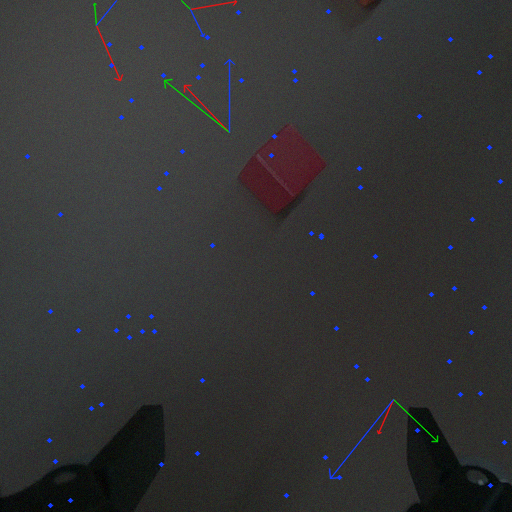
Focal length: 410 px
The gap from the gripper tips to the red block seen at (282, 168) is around 22.6cm.
